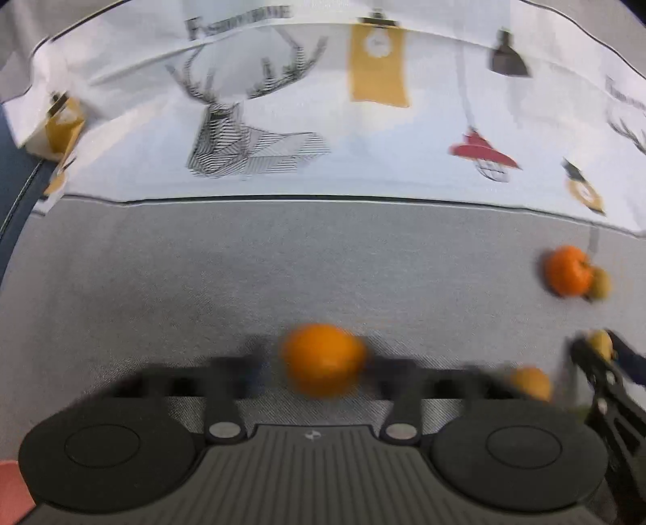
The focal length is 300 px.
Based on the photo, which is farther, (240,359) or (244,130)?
(244,130)

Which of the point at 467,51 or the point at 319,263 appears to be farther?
the point at 467,51

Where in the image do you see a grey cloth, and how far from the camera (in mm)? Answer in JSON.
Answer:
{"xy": [162, 283], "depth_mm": 183}

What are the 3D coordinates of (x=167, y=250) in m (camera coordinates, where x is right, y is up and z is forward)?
(-0.105, 0.014, 0.196)

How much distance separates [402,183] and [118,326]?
23.0 centimetres

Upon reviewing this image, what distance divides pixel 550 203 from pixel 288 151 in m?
0.250

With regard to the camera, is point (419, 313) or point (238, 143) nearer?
point (419, 313)

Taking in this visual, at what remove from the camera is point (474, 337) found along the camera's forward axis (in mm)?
160

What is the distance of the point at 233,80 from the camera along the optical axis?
0.883 ft

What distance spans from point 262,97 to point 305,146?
0.287 ft

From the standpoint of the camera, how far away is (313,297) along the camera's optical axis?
17.7 centimetres

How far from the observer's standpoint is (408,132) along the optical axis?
25.0cm

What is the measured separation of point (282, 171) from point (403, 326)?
149 mm

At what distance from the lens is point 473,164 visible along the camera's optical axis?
233 mm

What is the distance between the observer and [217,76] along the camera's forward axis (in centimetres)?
26.9

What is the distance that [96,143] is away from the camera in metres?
0.264

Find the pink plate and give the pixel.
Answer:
(12,491)

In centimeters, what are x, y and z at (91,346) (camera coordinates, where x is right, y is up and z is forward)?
(-15.1, -5.1, 15.7)

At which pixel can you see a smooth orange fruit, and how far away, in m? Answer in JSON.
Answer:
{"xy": [323, 366], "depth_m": 0.123}

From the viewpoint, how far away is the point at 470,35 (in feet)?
0.768
